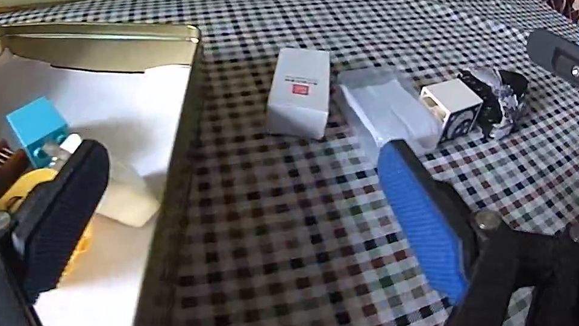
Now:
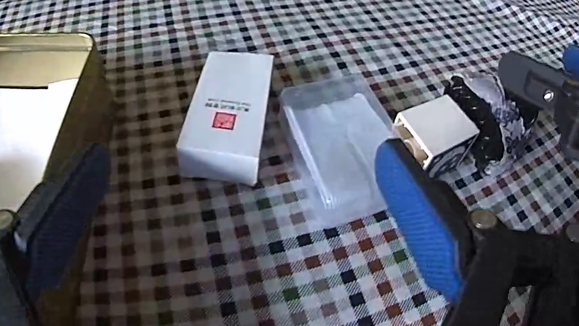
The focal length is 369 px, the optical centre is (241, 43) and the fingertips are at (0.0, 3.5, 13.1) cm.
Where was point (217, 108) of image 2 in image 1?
[294, 82]
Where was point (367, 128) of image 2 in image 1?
[402, 101]
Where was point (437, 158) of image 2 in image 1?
[454, 116]
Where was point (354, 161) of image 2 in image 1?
[397, 121]
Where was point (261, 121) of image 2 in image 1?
[327, 91]
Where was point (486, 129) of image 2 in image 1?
[488, 102]
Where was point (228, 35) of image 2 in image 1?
[287, 43]
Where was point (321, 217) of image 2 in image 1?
[373, 160]
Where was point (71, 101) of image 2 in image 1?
[190, 74]
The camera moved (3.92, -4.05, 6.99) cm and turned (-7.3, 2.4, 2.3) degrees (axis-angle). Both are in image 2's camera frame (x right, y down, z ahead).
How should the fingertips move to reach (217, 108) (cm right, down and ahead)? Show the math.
In image 1: (294, 82)
Lens distortion: small
With the camera's turn undone = (294, 82) rotated by (7.3, -2.4, -2.3) degrees = (279, 33)
Disparity in y = 33 - 108 = -75 px
Pixels from centre = 33 - 43 = -10 px
Depth = (focal length * move down - pixels from centre * move ahead) / disparity = (369 * (-4.05) - (-10) * 6.99) / (-75) = (-1494.45 - (-69.9)) / (-75) = -1424.55 / (-75) = 19.0 cm
Right of the camera = (x - centre x) * depth / focal length = (217 - 241) * 19.0 / 369 = -1.2 cm
Down from the camera = (y - centre y) * depth / focal length = (108 - 43) * 19.0 / 369 = 3.3 cm
From the fingertips = (right, down, depth) - fingertips = (-1.2, 3.3, 19.0) - (0.0, 3.5, 13.1) = (-1.2, -0.2, 5.9) cm
Is that point where the fingertips would close? no
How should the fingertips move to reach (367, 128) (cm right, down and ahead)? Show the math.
In image 1: (402, 101)
Lens distortion: significant, but it mostly cancels in the depth
With the camera's turn undone = (402, 101) rotated by (7.3, -2.4, -2.3) degrees = (384, 47)
Disparity in y = 47 - 128 = -81 px
Pixels from centre = 47 - 43 = 4 px
Depth = (focal length * move down - pixels from centre * move ahead) / disparity = (369 * (-4.05) - 4 * 6.99) / (-81) = (-1494.45 - 27.96) / (-81) = -1522.41 / (-81) = 18.8 cm
Right of the camera: about 6.8 cm
Down from the camera: about 4.6 cm
From the fingertips = (right, down, depth) - fingertips = (6.8, 4.6, 18.8) - (0.0, 3.5, 13.1) = (6.8, 1.1, 5.7) cm
Is that point where the fingertips would close? no
